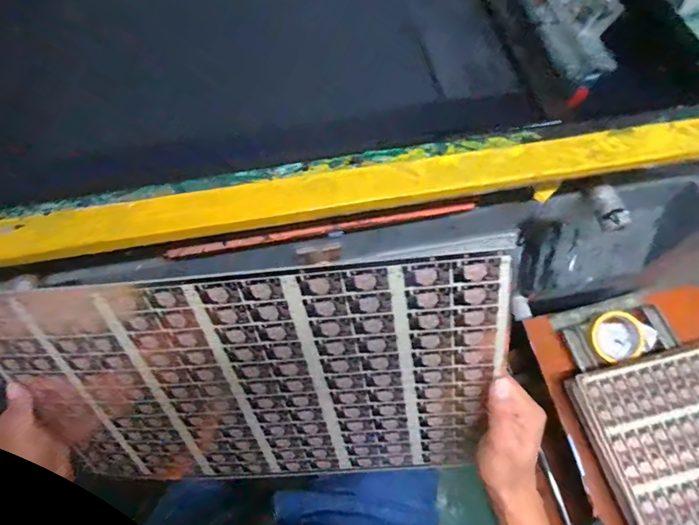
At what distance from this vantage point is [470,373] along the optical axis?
38.0 cm

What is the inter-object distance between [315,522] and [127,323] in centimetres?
37.1

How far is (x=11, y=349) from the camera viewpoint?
413 millimetres

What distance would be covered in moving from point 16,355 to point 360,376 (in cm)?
34.7

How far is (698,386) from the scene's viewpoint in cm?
68.4

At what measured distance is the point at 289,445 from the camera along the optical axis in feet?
1.531

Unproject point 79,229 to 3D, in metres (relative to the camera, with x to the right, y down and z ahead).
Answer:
(-0.264, -0.032, 0.404)

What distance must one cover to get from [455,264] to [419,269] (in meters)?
0.027

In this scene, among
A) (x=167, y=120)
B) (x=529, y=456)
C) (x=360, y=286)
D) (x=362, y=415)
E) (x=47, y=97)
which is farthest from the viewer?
(x=167, y=120)

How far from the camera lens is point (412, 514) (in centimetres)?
53.8

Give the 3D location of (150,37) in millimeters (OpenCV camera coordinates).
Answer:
(-456, -513, 943)

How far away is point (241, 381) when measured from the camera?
404mm

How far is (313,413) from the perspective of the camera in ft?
1.408

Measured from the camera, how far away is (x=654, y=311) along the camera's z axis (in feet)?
2.609

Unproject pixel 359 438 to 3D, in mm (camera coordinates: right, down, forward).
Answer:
(11, 195, 454)

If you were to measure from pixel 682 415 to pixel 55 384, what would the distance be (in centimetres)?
89.6

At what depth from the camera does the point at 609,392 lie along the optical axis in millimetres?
686

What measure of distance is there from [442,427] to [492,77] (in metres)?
0.483

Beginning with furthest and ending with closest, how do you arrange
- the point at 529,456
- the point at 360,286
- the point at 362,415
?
the point at 362,415, the point at 529,456, the point at 360,286

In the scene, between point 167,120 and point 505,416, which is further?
point 167,120

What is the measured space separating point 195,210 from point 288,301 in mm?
149

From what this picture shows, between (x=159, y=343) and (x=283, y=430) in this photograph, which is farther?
(x=283, y=430)

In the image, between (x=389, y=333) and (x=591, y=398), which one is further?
(x=591, y=398)
